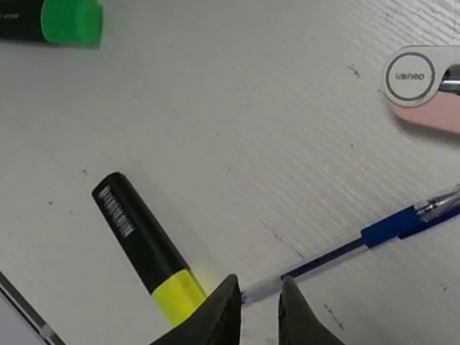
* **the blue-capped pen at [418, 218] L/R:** right
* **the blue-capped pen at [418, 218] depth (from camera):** 24.8 cm
